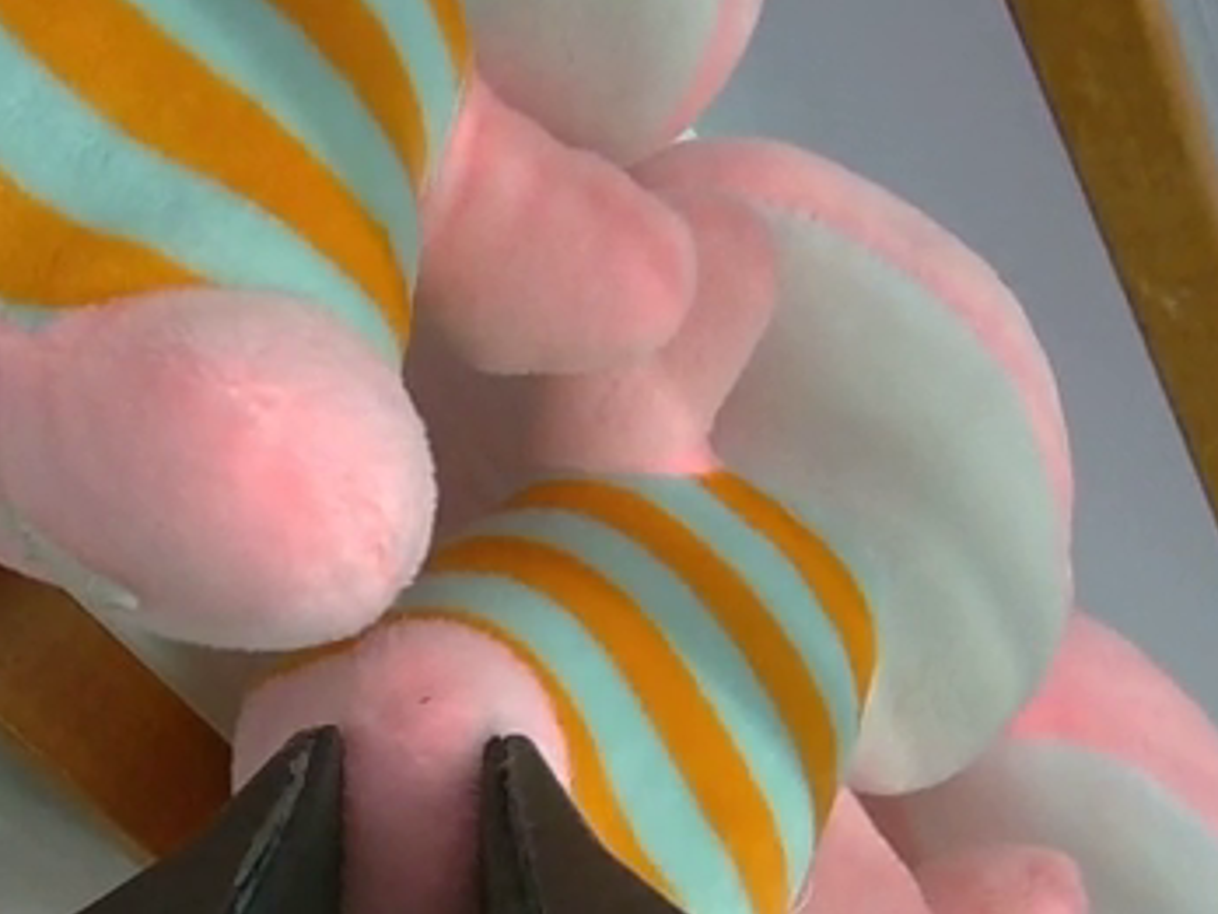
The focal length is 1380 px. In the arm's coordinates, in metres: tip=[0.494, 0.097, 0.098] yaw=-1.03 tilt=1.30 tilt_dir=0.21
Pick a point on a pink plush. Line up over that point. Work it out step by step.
Pink plush: pixel (19, 110)
Spot straight below the gripper: (118, 795)
Error right in the picture ≈ -0.056 m
Error up in the picture ≈ 0.049 m
Picture right, in the arm's axes = (cos(yaw), sin(yaw)) = (cos(-1.03), sin(-1.03)) = (0.515, -0.857)
Picture up, in the arm's axes = (-sin(yaw), cos(yaw)) = (0.857, 0.515)
Move = error right × picture right + error up × picture up = -0.056 × (0.515, -0.857) + 0.049 × (0.857, 0.515) = (0.013, 0.073) m
New position = tip + move = (0.494, 0.097) + (0.013, 0.073) = (0.507, 0.170) m
Distance to move = √(0.013² + 0.073²) = 0.074 m
Lined up before moving (within 0.02 m)? 0.074 ≥ 0.02, so no
